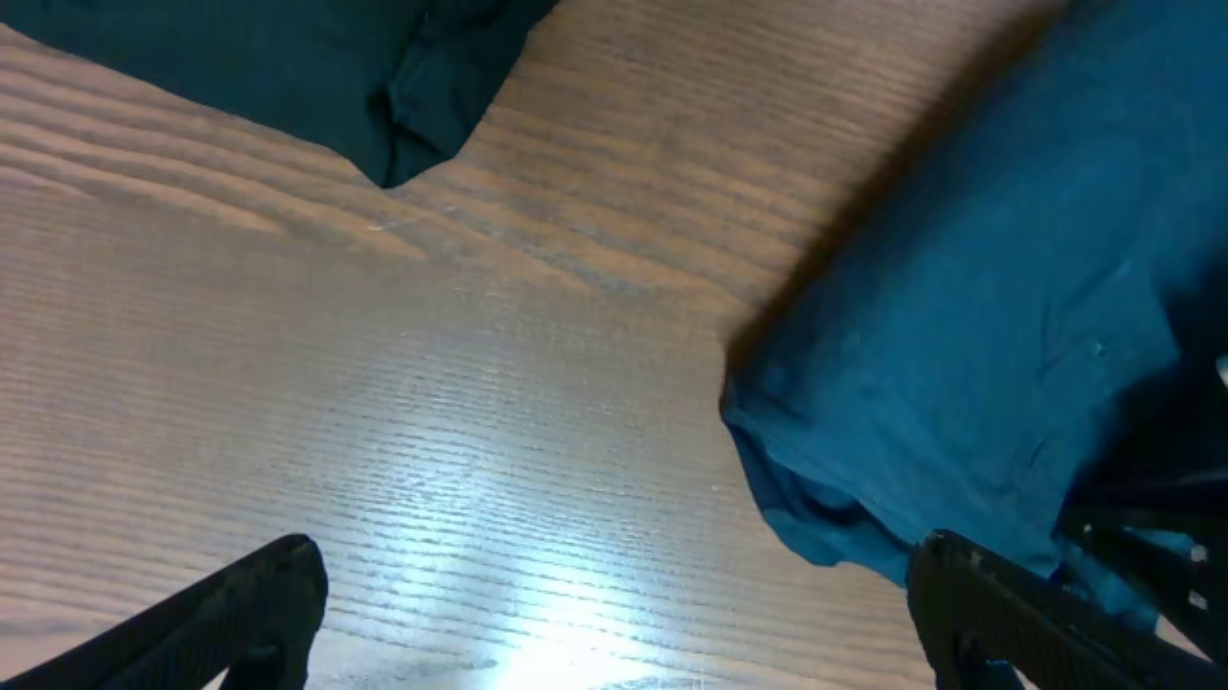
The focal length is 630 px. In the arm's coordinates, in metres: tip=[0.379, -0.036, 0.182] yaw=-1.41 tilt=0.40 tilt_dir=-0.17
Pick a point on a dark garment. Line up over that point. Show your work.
Dark garment: at (288, 69)
Where the gripper would land: (557, 385)
Error right in the picture: about -0.098 m
Error up in the picture: about 0.119 m
Picture right, in the arm's axes = (cos(yaw), sin(yaw)) = (cos(-1.41), sin(-1.41)) = (0.160, -0.987)
Picture up, in the arm's axes = (-sin(yaw), cos(yaw)) = (0.987, 0.160)
Move = error right * picture right + error up * picture up = -0.098 * (0.160, -0.987) + 0.119 * (0.987, 0.160) = (0.102, 0.116) m
New position = tip + move = (0.379, -0.036) + (0.102, 0.116) = (0.481, 0.080) m
Length of the move = sqrt(0.102^2 + 0.116^2) = 0.154 m
Lined up before the move (within 0.02 m)? 0.154 >= 0.02, so no
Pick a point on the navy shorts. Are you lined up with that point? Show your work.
Navy shorts: at (979, 328)
Where the gripper would land: (557, 385)
Error right in the picture: about 0.190 m
Error up in the picture: about 0.029 m
Picture right, in the arm's axes = (cos(yaw), sin(yaw)) = (cos(-1.41), sin(-1.41)) = (0.160, -0.987)
Picture up, in the arm's axes = (-sin(yaw), cos(yaw)) = (0.987, 0.160)
Move = error right * picture right + error up * picture up = 0.190 * (0.160, -0.987) + 0.029 * (0.987, 0.160) = (0.059, -0.183) m
New position = tip + move = (0.379, -0.036) + (0.059, -0.183) = (0.438, -0.219) m
Length of the move = sqrt(0.059^2 + (-0.183)^2) = 0.192 m
Lined up (within 0.02 m)? 0.192 >= 0.02, so no
